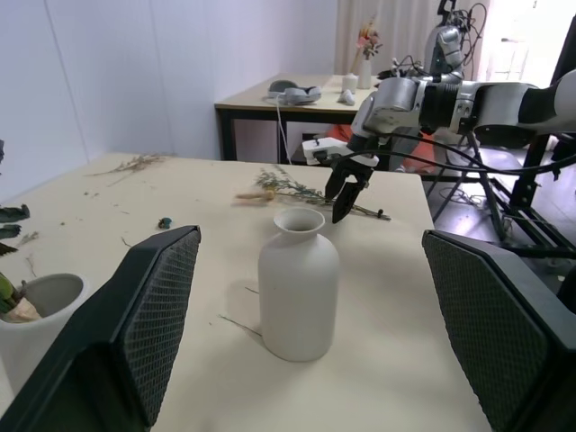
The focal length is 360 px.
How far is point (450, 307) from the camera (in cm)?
8.8
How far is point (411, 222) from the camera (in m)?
0.557
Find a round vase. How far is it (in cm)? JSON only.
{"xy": [299, 258], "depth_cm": 29.9}
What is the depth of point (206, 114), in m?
1.285
